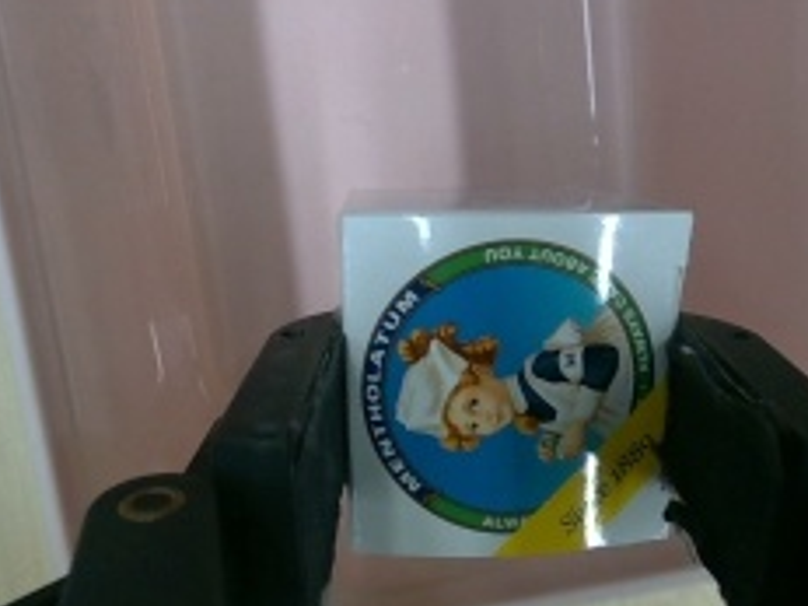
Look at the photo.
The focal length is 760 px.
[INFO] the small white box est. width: 4.0 cm.
